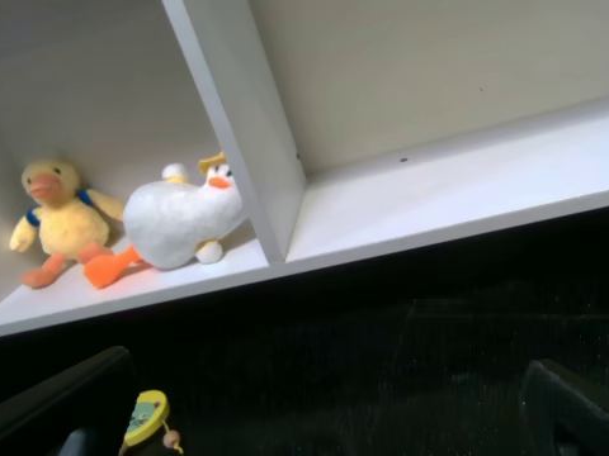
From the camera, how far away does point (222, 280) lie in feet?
1.110

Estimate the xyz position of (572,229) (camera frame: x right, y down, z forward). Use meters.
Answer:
(0.255, 0.002, 0.376)

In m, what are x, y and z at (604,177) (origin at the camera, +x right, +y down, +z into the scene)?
(0.218, -0.037, 0.286)

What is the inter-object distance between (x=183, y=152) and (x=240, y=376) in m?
0.242

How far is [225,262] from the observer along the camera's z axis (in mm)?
352

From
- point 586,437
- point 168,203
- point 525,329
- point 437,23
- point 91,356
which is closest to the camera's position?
point 586,437

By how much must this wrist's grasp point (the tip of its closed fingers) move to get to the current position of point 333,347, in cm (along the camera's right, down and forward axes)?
(1.7, 7.0, 25.0)

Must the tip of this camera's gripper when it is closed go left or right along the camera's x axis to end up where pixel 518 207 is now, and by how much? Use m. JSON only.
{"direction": "right", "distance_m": 0.145}

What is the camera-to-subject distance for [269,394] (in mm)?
328

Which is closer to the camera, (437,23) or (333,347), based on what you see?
(333,347)

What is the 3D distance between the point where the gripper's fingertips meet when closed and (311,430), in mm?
216

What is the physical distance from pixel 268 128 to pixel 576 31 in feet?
1.094

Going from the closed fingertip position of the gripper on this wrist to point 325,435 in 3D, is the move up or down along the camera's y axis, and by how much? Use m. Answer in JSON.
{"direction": "down", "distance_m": 0.109}

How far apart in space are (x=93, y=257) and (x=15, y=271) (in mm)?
97

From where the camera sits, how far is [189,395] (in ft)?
1.169

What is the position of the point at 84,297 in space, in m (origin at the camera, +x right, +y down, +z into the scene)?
(-0.195, 0.062, 0.382)

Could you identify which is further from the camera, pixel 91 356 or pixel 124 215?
pixel 91 356

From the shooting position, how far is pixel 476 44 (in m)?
0.421

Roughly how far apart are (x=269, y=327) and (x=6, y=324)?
0.762 feet

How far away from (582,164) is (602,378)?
164 mm

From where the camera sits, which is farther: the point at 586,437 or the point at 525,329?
the point at 525,329

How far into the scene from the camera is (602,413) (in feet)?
0.233

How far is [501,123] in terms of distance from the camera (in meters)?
0.454

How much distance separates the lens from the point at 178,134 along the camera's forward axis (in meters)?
0.448

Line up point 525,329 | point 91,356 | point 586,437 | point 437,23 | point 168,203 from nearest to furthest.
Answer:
point 586,437
point 525,329
point 168,203
point 437,23
point 91,356

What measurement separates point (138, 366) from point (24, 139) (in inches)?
10.68

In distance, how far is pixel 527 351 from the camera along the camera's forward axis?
0.919ft
